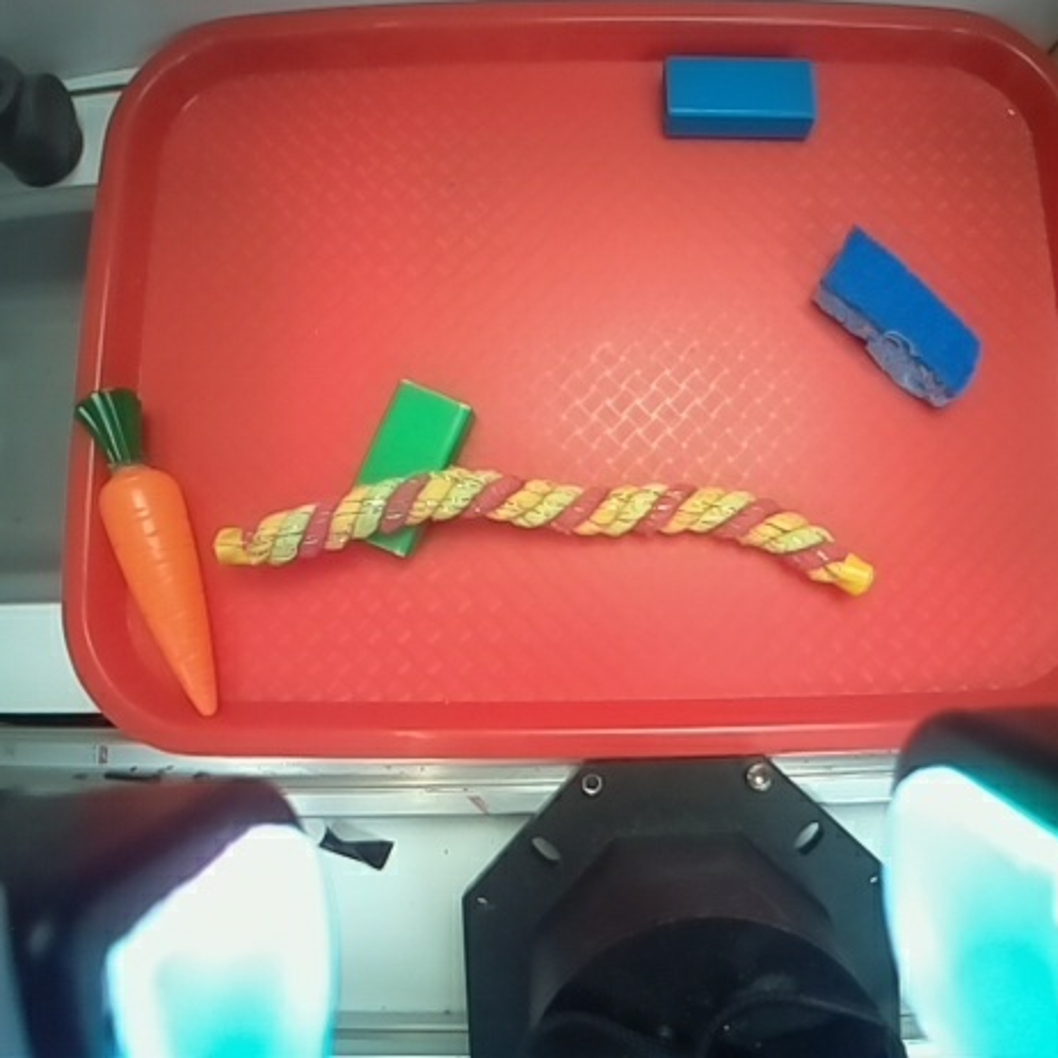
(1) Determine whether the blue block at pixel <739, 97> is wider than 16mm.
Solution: yes
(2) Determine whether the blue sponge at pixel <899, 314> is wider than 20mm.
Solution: yes
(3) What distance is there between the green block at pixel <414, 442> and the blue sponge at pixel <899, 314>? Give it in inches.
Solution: Just about 7.4in.
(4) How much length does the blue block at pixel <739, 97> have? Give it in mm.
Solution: It's about 61mm long.
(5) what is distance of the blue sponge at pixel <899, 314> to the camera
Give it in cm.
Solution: Roughly 28.1cm from the viewpoint.
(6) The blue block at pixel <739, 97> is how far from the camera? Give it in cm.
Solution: Its depth is about 29.4cm.
